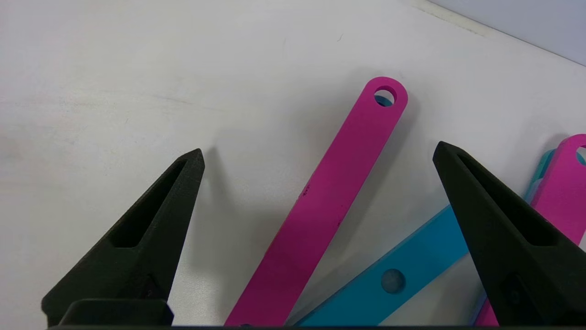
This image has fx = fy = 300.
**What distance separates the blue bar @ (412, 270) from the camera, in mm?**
117 mm

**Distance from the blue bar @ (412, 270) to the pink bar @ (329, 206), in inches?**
1.6 in

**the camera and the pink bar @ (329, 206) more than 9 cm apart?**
Yep

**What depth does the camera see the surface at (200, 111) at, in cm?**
14.0 cm

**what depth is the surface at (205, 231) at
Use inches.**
5.1 in

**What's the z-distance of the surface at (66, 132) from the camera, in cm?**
14.0 cm

